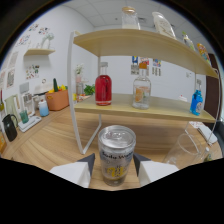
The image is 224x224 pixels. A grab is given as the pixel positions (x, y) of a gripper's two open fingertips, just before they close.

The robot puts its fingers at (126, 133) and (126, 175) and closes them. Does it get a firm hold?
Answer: Yes

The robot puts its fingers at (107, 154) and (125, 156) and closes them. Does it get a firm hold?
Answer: No

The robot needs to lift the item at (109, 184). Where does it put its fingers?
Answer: [[93, 148], [139, 150]]

